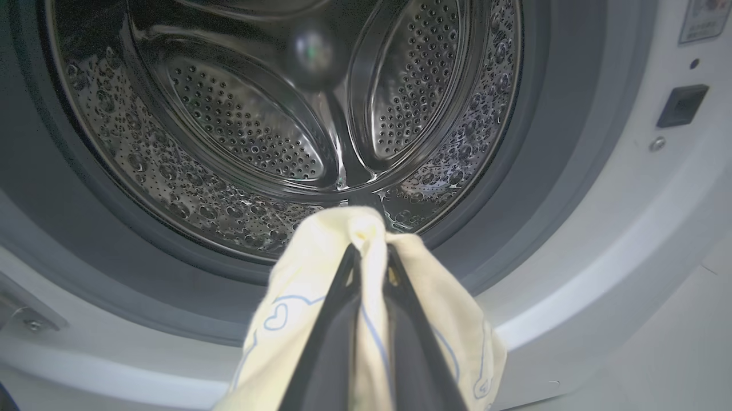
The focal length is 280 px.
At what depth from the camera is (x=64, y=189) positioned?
15.0cm

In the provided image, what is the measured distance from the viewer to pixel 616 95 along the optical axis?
0.345ft

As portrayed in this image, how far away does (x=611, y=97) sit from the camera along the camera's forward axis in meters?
0.106

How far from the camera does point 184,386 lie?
193mm

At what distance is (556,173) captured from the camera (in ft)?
0.424

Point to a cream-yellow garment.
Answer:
(319, 268)

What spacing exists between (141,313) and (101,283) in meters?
0.026

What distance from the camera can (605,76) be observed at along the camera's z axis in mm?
103

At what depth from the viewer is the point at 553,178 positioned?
0.430ft

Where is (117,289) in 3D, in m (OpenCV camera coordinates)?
(-0.142, 0.040, 0.153)

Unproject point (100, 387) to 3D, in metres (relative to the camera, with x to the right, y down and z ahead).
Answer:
(-0.178, 0.114, 0.175)

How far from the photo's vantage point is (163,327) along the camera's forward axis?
16.2cm
